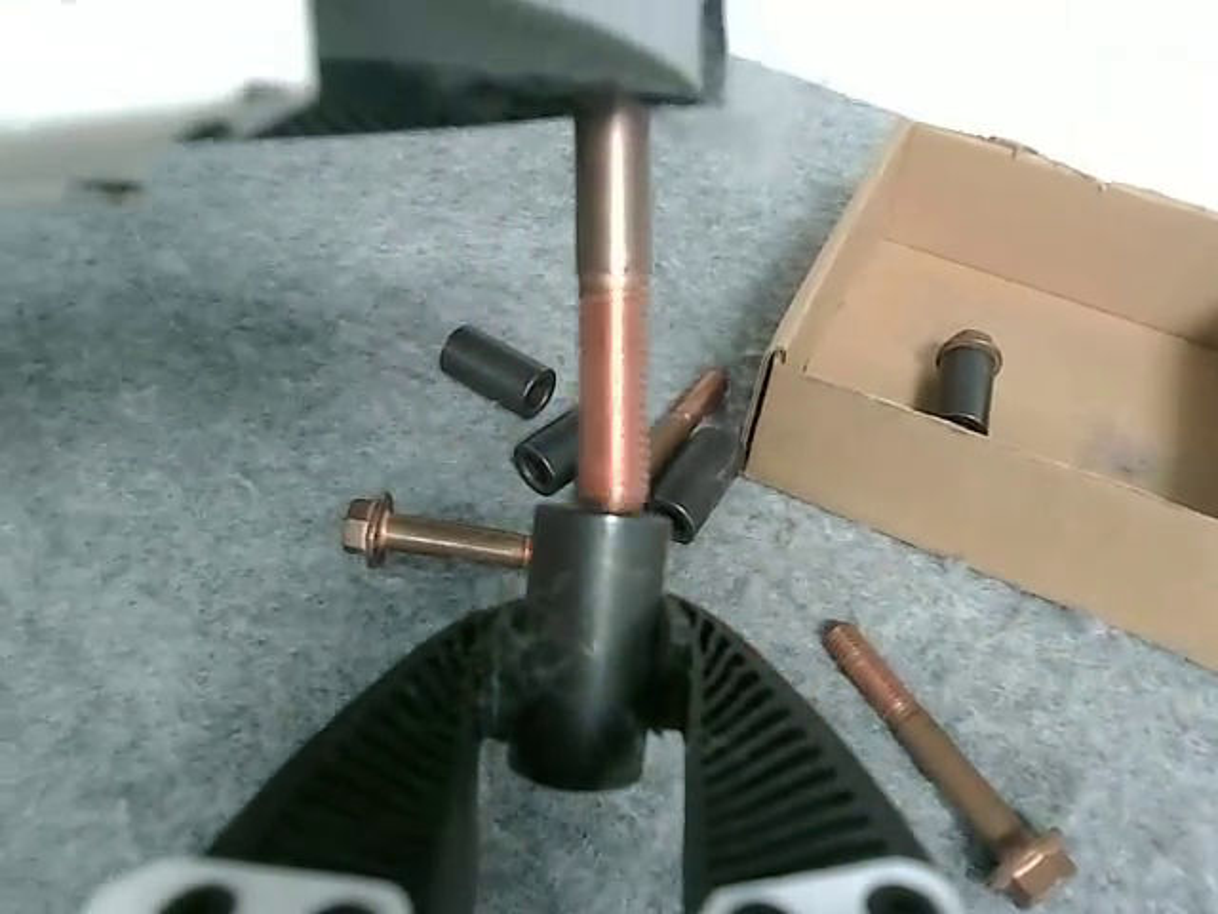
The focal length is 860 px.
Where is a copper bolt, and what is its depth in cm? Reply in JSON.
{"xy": [373, 532], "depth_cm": 22.5}
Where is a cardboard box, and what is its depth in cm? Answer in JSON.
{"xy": [1085, 503], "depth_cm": 21.5}
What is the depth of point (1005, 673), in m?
0.227
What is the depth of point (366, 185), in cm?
35.2
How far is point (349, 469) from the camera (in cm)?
25.4
